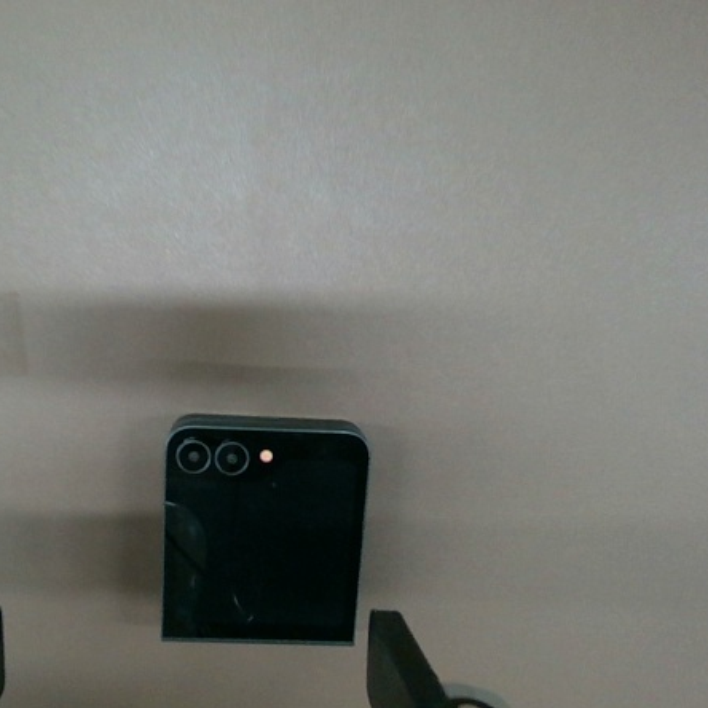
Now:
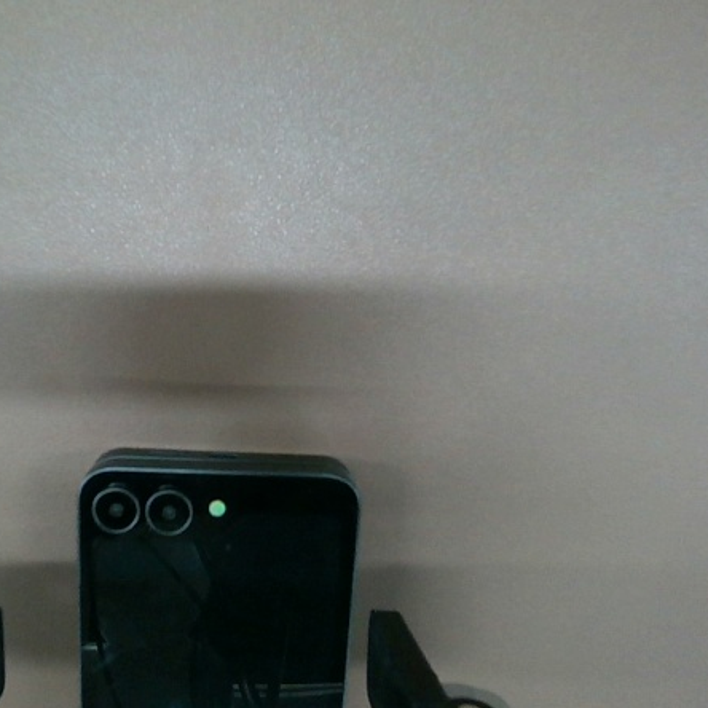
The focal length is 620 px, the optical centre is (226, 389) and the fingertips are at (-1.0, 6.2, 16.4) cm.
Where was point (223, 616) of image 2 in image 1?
[272, 533]
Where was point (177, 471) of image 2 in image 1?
[238, 428]
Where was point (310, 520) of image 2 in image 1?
[332, 465]
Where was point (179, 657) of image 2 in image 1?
[240, 565]
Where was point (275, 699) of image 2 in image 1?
[306, 601]
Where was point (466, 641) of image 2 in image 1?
[456, 567]
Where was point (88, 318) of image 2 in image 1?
[171, 317]
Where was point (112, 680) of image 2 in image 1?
[187, 582]
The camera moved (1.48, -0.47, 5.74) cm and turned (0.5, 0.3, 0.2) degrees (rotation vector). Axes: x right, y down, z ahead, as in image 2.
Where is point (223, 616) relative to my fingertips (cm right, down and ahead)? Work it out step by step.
Same point in image 1: (272, 533)
Lens distortion: small
Without the rotation = (272, 533) rotated by (-0.5, -0.3, -0.2) degrees = (269, 539)
Shift in y = 539 - 616 = -77 px
Pixels from centre = 539 - 389 = 150 px
Depth = (focal length · move down - pixels from centre · move ahead) / shift = (620 · (-0.47) - 150 · 5.74) / (-77) = (-291.4 - 861) / (-77) = -1152.4 / (-77) = 15.0 cm
Right of the camera = (x - centre x) · depth / focal length = (223 - 226) · 15.0 / 620 = -0.1 cm
Down from the camera = (y - centre y) · depth / focal length = (616 - 389) · 15.0 / 620 = 5.5 cm
Offset = (right, down, depth) - fingertips = (-0.1, 5.5, 15.0) - (-1.0, 6.2, 16.4) = (0.9, -0.7, -1.4) cm
Between the fingers? yes
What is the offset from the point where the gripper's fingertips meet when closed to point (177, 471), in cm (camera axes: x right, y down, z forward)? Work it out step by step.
Same point in image 1: (238, 428)
Lens distortion: small
Without the rotation = (238, 428) rotated by (-0.5, -0.3, -0.2) degrees = (235, 433)
Shift in x = 235 - 177 = 58 px
Pixels from centre = 235 - 226 = 9 px
Depth = (focal length · move right - pixels from centre · move ahead) / shift = (620 · 1.48 - 9 · 5.74) / 58 = (917.6 - 51.66) / 58 = 865.94 / 58 = 14.9 cm
Right of the camera = (x - centre x) · depth / focal length = (177 - 226) · 14.9 / 620 = -1.2 cm
Down from the camera = (y - centre y) · depth / focal length = (471 - 389) · 14.9 / 620 = 2.0 cm
Offset = (right, down, depth) - fingertips = (-1.2, 2.0, 14.9) - (-1.0, 6.2, 16.4) = (-0.2, -4.2, -1.5) cm
Between the fingers? no
